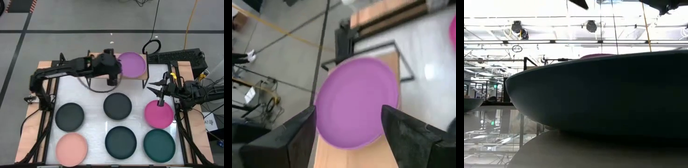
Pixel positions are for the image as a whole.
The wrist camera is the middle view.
> Please give distance of the plate at (357,100) from pixel (324,54).
approx 185.5 cm
> Give me the depth of the plate at (357,100).
Maybe 29.6 cm.
> Depth estimate for pixel (250,29), please.
Approximately 483.8 cm.
